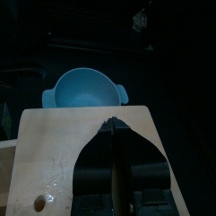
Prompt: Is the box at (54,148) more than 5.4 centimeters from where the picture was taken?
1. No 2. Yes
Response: 2. Yes

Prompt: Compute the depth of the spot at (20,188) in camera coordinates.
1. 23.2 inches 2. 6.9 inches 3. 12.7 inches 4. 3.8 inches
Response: 4. 3.8 inches

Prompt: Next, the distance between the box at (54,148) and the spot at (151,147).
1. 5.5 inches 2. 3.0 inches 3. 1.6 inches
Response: 2. 3.0 inches

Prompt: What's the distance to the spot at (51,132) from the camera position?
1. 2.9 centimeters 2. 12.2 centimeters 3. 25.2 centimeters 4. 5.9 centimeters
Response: 2. 12.2 centimeters

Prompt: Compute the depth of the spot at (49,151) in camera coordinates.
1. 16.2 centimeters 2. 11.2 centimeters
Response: 2. 11.2 centimeters

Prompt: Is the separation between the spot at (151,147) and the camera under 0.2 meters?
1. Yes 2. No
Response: 1. Yes

